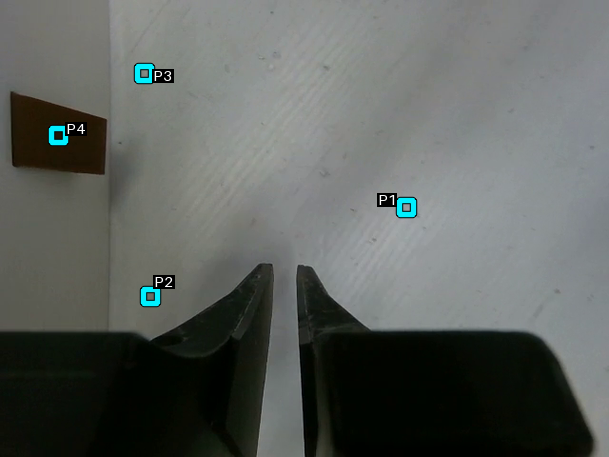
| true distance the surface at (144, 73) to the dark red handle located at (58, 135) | 6.1cm |
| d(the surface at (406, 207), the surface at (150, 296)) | 12.5cm |
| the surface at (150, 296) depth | 17.1cm |
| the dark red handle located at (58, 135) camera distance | 11.5cm |
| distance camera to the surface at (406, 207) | 17.6cm |
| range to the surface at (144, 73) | 16.1cm |
